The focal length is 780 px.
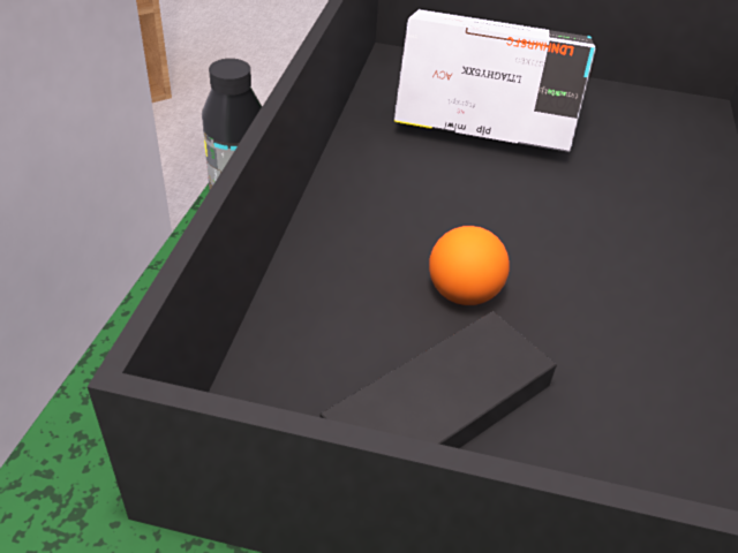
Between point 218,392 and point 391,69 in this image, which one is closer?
point 218,392

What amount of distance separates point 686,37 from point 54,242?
73.9cm

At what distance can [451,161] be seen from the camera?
69.6cm

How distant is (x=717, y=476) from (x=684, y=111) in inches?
17.17

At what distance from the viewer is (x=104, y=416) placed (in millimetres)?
365

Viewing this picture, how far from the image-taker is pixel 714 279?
0.603 meters

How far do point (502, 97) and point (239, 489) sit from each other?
43.3 cm

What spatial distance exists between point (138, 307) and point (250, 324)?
157 mm

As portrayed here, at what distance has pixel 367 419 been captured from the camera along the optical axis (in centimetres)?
46.0

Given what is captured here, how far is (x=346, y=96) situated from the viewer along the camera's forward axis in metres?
0.750

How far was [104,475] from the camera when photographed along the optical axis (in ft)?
1.488

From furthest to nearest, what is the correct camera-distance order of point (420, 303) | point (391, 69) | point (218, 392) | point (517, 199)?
point (391, 69), point (517, 199), point (420, 303), point (218, 392)

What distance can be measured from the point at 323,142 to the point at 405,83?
9.0 cm

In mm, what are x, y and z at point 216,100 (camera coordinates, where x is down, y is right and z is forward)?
(-128, -111, 565)

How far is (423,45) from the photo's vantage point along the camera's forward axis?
672 millimetres

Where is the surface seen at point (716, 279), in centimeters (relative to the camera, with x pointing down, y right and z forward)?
(0.2, 27.0, 60.3)

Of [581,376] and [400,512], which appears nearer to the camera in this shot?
[400,512]

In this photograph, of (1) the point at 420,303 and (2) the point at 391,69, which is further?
(2) the point at 391,69

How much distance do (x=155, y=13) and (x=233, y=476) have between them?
6.233 ft

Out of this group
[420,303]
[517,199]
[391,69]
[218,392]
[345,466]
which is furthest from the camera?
[391,69]

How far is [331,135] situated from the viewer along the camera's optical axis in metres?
0.715

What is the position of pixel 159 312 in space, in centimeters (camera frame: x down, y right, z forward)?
(1.8, -10.5, 38.9)

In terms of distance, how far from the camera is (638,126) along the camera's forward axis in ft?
2.486
